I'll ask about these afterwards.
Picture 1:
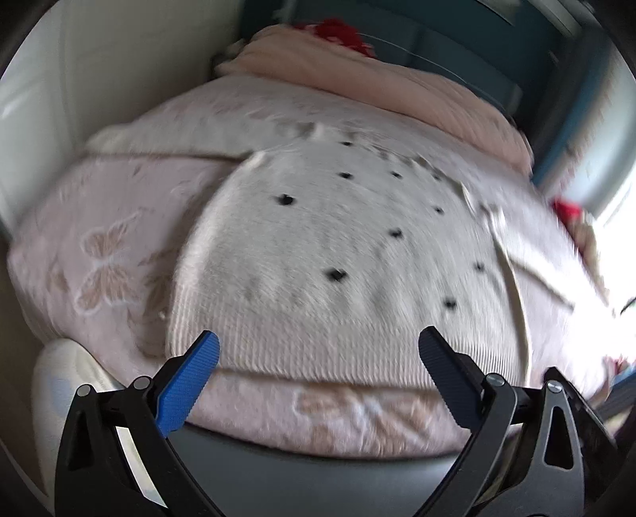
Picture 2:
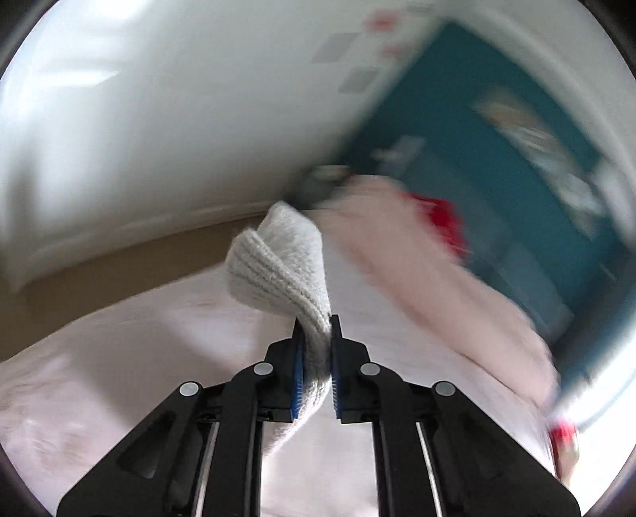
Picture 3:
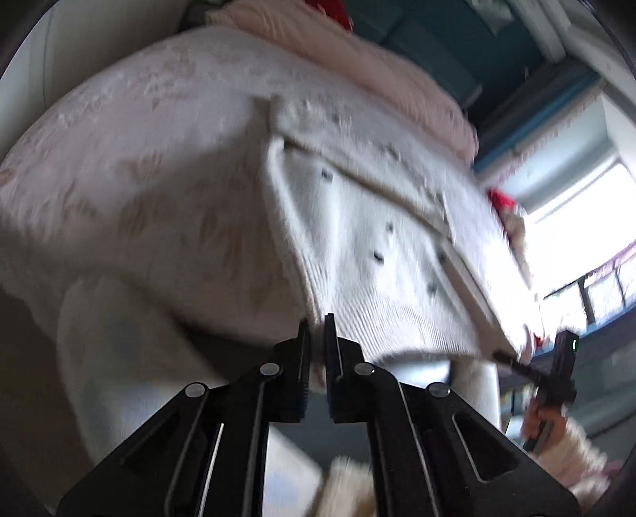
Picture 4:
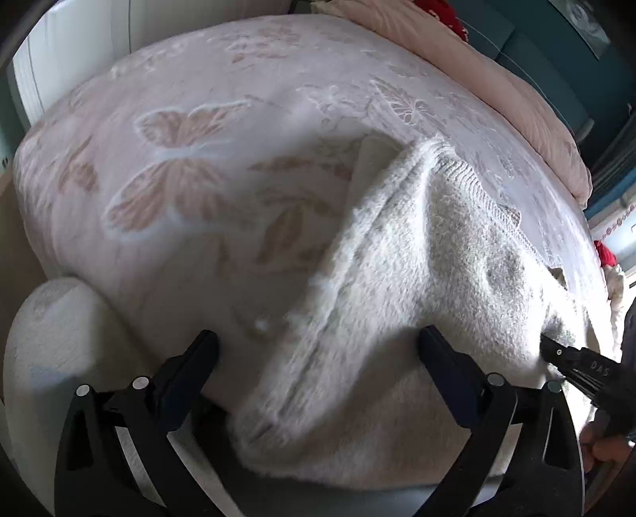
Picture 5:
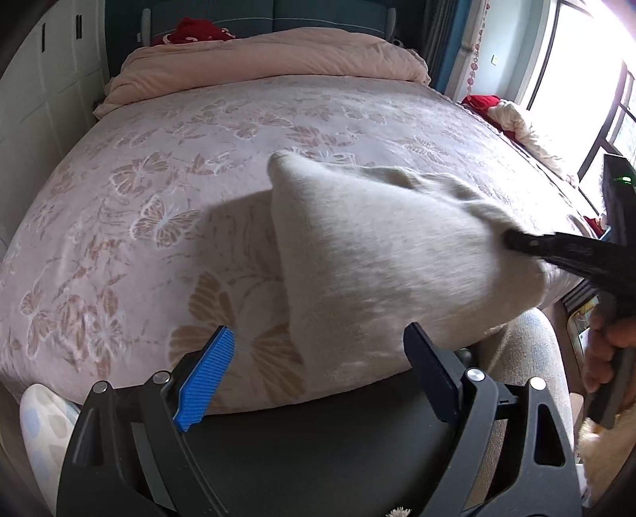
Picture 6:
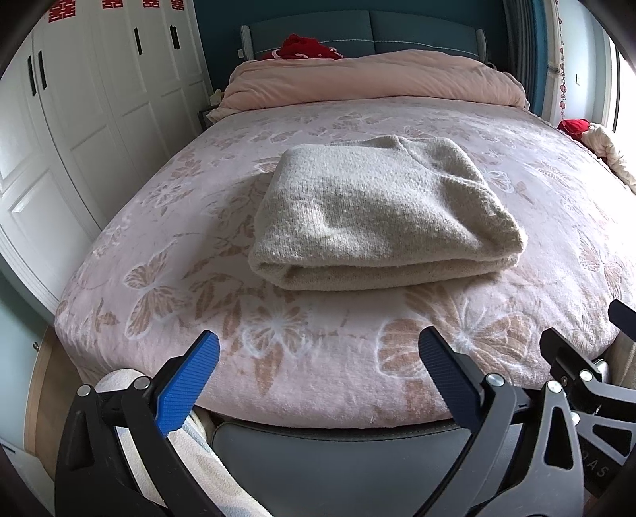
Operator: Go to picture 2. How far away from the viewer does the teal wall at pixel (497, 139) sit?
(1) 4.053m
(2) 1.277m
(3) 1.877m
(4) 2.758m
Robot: (2) 1.277m
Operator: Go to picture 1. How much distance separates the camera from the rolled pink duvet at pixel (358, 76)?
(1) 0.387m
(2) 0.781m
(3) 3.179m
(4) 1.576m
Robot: (2) 0.781m
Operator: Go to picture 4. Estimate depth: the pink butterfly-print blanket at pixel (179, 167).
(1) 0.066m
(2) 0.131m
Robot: (2) 0.131m
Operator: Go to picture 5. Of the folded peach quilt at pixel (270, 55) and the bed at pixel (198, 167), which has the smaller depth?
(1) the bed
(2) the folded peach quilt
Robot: (1) the bed
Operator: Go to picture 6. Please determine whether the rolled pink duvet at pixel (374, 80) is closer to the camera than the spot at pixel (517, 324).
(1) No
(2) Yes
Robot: (1) No
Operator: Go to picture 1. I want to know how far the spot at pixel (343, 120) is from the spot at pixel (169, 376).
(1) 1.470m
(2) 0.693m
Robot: (2) 0.693m
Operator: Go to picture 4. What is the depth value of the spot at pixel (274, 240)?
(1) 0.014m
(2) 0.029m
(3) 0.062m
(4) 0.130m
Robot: (4) 0.130m
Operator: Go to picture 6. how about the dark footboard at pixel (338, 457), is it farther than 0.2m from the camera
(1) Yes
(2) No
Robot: (2) No
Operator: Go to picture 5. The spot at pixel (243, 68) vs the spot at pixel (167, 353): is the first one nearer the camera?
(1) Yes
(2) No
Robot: (2) No
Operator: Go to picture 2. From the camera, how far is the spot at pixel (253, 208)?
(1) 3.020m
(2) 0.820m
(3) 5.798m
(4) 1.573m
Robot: (4) 1.573m
